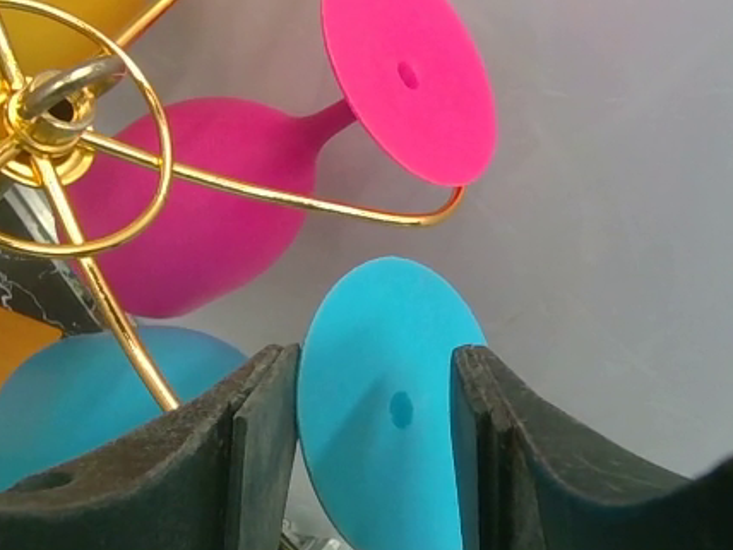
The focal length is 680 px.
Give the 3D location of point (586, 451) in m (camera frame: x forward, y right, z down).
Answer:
(0.082, 0.027, 0.022)

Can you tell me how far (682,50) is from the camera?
0.221 meters

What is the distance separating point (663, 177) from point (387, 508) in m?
0.168

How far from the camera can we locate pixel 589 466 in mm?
76

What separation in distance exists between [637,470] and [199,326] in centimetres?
42.4

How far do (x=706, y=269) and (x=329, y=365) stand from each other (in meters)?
0.176

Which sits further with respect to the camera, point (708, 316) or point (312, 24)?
point (312, 24)

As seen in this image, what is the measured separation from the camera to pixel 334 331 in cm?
15.4

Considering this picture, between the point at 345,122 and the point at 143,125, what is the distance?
8.3 centimetres

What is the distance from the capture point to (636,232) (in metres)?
0.262

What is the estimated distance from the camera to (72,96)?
13.3cm

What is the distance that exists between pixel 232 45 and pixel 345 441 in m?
0.241

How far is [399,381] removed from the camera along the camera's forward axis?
0.537 ft

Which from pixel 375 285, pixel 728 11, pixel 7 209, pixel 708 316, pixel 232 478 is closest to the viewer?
pixel 232 478

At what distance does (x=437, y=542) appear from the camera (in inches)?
6.12

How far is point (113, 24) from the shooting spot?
0.819 feet

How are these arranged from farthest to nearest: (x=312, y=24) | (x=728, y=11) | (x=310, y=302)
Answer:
(x=310, y=302)
(x=312, y=24)
(x=728, y=11)

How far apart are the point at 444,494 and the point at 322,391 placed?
43 mm

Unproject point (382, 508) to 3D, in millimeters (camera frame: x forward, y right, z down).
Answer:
(148, 4, 51)

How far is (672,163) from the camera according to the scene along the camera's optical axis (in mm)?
240

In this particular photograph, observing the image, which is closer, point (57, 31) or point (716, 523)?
point (716, 523)

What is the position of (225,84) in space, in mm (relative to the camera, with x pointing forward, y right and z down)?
(346, -71, -96)

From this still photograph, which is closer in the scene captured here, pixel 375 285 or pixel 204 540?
pixel 204 540
